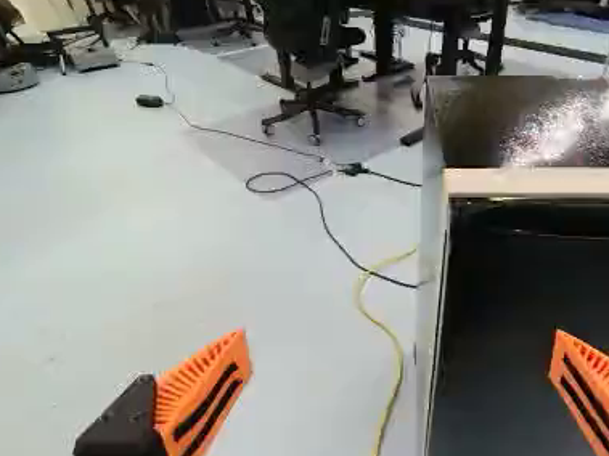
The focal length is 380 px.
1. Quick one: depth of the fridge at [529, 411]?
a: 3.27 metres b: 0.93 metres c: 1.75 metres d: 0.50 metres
d
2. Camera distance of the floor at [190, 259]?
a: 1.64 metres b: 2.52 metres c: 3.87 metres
a
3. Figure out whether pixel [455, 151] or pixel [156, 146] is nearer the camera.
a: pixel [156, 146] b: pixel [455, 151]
b
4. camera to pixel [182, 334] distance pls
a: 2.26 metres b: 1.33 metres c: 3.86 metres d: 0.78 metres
b
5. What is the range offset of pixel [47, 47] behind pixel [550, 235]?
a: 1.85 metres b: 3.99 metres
b
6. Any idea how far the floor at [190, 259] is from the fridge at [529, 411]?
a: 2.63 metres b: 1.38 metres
b
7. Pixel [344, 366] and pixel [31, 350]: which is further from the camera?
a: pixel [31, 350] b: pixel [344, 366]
a
